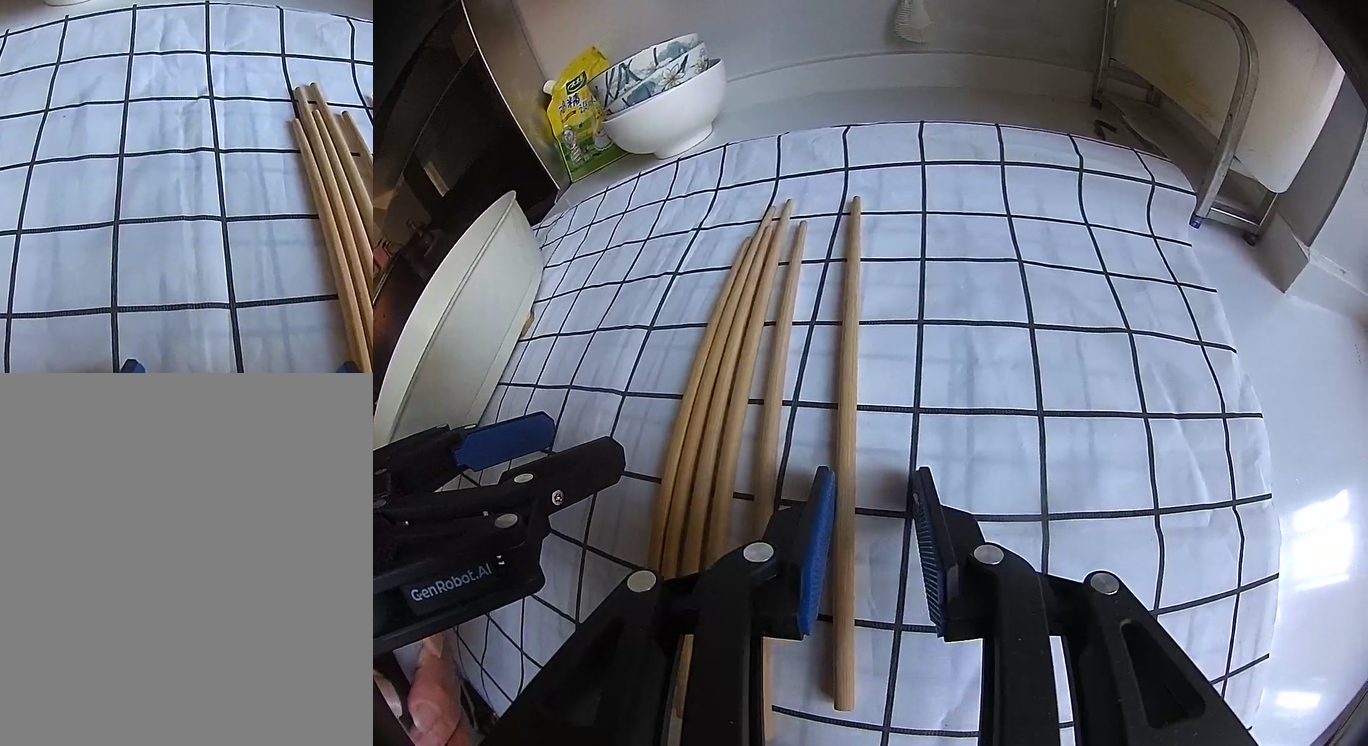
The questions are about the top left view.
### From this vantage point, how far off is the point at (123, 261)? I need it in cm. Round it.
15

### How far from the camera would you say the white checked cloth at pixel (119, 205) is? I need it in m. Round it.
0.17

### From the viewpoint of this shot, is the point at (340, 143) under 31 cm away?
yes

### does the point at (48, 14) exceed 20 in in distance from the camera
no

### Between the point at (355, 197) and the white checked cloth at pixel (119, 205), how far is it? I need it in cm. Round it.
11

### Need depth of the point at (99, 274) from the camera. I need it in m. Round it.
0.15

